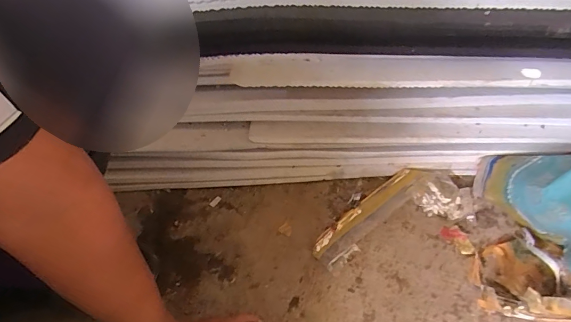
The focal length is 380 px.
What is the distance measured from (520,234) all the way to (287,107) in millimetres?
411

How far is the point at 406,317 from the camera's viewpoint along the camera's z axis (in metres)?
0.543

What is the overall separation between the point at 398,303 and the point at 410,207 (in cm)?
16.1

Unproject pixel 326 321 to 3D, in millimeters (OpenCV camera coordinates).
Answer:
(59, 232, 544)

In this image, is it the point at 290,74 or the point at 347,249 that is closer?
the point at 290,74

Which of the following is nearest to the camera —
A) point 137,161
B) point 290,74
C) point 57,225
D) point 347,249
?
point 57,225

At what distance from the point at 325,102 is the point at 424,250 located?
28.3 centimetres

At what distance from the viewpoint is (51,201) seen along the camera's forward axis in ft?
0.932

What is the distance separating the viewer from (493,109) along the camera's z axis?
609 mm

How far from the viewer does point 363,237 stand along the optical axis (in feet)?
1.971

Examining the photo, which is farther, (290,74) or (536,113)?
(536,113)

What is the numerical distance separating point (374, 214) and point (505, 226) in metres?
0.214

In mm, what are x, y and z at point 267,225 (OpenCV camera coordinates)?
(-31, 107, 630)

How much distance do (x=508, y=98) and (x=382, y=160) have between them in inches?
8.49

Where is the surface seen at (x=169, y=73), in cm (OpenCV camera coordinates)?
(-17.2, -12.9, 55.9)

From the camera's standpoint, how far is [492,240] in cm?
59.7

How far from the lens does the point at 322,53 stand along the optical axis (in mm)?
534

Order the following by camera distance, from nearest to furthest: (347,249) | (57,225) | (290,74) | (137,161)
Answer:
(57,225) → (290,74) → (347,249) → (137,161)

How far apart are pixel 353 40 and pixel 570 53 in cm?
28.4

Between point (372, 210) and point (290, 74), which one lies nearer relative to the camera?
point (290, 74)

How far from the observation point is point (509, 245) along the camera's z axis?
0.583 m

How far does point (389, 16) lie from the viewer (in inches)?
19.25

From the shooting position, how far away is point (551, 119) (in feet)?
1.979
